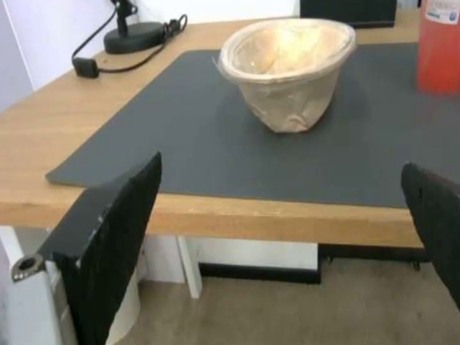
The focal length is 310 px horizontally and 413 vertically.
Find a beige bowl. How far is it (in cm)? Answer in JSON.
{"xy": [283, 62], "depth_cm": 41.8}
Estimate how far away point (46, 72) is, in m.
0.972
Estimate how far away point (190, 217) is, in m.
0.269
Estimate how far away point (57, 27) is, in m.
0.907
